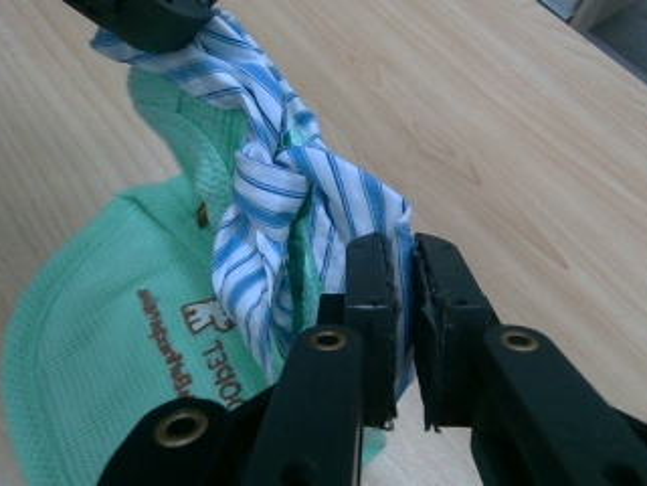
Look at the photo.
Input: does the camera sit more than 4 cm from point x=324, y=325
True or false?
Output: True
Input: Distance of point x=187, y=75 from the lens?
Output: 12.4 cm
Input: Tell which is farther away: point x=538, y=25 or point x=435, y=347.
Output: Point x=538, y=25
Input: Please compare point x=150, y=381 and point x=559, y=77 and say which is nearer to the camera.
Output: Point x=150, y=381
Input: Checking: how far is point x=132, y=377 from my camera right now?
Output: 20.2 cm
